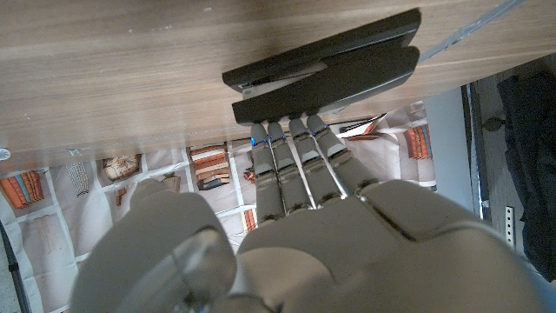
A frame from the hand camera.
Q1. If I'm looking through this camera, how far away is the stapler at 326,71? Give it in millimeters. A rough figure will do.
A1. roughly 151 millimetres

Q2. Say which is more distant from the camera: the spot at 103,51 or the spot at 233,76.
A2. the spot at 233,76

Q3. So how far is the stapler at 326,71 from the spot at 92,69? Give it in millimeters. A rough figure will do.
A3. roughly 175 millimetres

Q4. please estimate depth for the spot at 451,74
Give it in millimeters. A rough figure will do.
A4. roughly 293 millimetres

